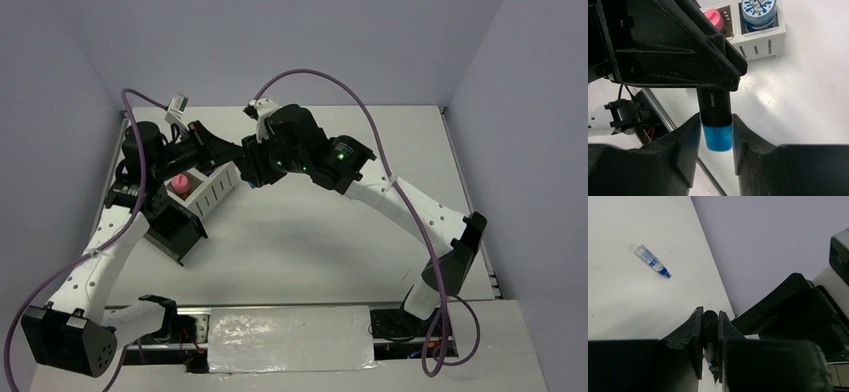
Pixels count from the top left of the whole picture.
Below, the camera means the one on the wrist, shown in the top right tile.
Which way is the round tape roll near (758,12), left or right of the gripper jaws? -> right
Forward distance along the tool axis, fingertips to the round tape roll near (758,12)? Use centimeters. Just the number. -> 22.2
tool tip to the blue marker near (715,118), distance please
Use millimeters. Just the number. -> 16
